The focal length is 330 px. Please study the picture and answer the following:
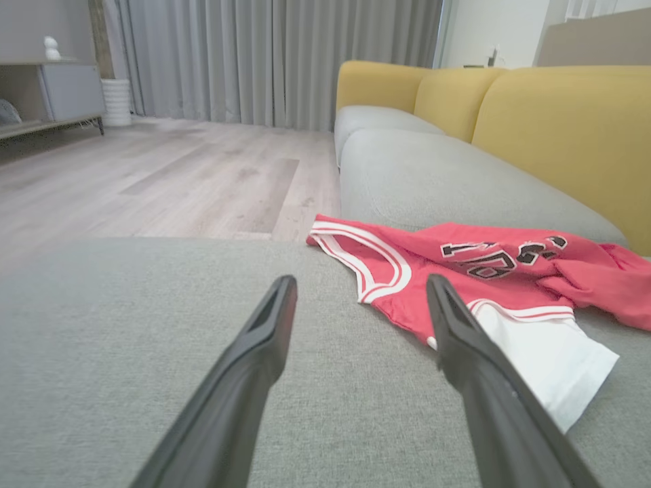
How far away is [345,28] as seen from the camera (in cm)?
313.6

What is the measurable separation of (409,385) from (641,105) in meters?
0.884

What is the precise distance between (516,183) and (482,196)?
186mm

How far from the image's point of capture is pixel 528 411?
5.7 centimetres

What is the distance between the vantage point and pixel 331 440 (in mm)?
181

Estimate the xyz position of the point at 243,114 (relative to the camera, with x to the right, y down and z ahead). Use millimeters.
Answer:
(-807, -1301, 3478)

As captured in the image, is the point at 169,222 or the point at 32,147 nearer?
the point at 169,222

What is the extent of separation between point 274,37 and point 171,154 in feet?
5.681

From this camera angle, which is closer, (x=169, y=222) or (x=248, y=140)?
(x=169, y=222)

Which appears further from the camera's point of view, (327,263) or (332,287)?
(327,263)

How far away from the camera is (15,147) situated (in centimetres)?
214.4

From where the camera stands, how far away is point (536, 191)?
29.13 inches

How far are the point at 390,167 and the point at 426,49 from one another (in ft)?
9.844

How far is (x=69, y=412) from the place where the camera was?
0.651ft

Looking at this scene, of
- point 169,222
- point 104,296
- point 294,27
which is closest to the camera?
point 104,296

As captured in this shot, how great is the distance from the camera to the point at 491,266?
31.8cm

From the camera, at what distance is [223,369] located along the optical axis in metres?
0.072

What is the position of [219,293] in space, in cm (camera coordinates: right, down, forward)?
(-9.4, 4.5, 30.8)

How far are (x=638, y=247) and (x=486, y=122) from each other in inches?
37.19

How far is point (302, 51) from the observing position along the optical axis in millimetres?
3230

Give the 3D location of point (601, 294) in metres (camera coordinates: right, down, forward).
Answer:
(0.244, 0.044, 0.264)

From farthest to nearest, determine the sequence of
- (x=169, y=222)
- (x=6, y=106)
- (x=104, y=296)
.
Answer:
(x=6, y=106) → (x=169, y=222) → (x=104, y=296)

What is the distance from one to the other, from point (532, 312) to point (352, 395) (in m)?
0.177
